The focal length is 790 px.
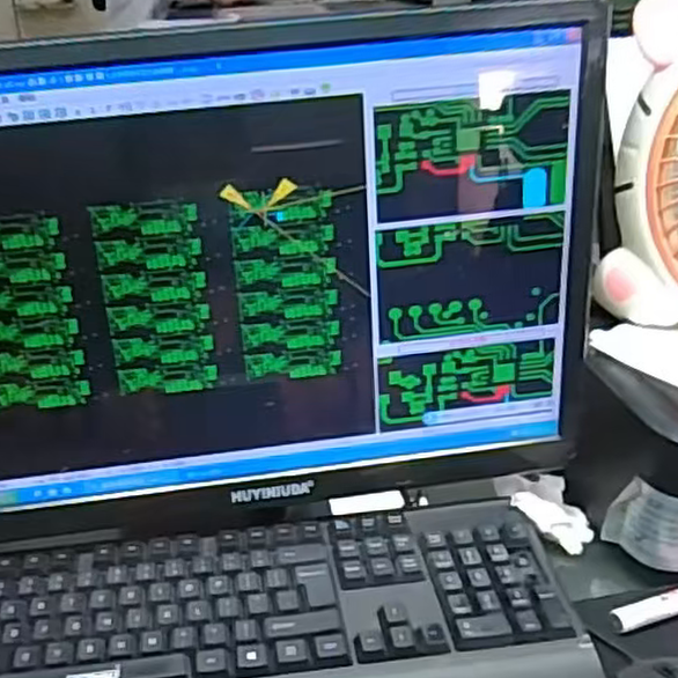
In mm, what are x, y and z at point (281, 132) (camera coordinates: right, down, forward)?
(-78, -264, 1073)

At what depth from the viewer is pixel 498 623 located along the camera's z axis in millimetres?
478

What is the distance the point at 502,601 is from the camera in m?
0.490

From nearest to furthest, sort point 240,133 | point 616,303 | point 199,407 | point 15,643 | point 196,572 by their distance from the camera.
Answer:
point 15,643 → point 196,572 → point 616,303 → point 199,407 → point 240,133

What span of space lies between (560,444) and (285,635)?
0.240 metres

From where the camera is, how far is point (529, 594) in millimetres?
494

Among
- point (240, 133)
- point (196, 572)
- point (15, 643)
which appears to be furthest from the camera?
point (240, 133)

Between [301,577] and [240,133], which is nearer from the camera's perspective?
[301,577]

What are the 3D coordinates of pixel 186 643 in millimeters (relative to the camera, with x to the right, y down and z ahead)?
(-93, 186, 455)

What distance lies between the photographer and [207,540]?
1.749ft

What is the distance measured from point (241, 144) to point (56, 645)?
0.764 metres

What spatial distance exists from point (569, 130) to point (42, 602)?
44.1 cm

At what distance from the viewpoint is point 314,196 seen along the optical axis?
0.488 metres

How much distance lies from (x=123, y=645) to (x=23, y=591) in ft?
0.278

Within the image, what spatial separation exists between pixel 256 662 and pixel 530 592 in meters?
0.180

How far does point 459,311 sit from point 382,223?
7.9cm

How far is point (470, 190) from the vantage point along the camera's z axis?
1.660 ft

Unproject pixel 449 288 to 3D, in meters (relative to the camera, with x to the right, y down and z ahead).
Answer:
(0.069, -0.030, 0.521)

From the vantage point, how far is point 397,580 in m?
0.507

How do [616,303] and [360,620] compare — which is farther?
[616,303]

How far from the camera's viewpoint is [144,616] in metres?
0.473

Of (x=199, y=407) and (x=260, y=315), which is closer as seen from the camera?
(x=260, y=315)

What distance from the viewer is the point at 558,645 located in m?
0.472
